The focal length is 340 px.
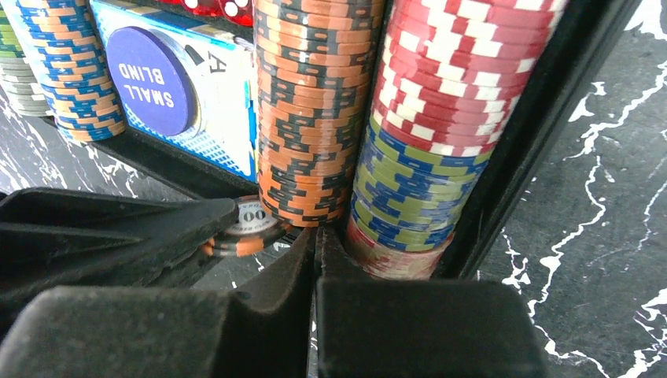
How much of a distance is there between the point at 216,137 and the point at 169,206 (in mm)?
40

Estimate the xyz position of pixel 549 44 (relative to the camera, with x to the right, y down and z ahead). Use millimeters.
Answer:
(54, -37, 85)

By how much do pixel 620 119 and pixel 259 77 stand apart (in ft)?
0.38

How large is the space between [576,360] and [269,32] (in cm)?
20.3

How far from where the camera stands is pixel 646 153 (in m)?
0.11

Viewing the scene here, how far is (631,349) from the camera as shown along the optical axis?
0.494 ft

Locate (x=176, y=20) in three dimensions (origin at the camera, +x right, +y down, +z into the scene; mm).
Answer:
(-64, -70, 137)

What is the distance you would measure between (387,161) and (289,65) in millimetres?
40

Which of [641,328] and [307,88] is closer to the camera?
[307,88]

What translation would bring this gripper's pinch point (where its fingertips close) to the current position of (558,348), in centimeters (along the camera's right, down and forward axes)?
(12.0, 6.1, 2.0)

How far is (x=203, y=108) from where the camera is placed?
150mm

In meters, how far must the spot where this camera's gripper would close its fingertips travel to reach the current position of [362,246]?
0.03

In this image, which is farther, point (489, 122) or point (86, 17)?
point (86, 17)

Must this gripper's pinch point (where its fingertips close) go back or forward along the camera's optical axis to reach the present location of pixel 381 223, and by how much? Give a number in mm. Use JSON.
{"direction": "back", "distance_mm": 35}

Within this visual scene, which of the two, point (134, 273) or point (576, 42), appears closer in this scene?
point (576, 42)

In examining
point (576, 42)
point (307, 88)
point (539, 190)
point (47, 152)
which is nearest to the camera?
point (576, 42)

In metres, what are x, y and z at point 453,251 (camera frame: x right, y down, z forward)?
(0.046, 0.023, 0.132)

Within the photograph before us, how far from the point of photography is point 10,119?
0.34 m

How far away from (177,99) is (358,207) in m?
0.09

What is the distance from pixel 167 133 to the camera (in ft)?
0.52

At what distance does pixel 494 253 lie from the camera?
15.7 cm

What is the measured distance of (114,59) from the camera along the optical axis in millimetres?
148

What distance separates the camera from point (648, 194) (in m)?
0.12

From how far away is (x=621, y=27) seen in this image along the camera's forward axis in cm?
7.1

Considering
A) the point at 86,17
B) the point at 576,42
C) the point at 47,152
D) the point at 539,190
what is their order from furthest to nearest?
the point at 47,152
the point at 86,17
the point at 539,190
the point at 576,42

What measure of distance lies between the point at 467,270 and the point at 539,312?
0.230 feet

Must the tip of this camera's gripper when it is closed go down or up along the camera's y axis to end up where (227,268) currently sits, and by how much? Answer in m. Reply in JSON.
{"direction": "down", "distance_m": 0.047}
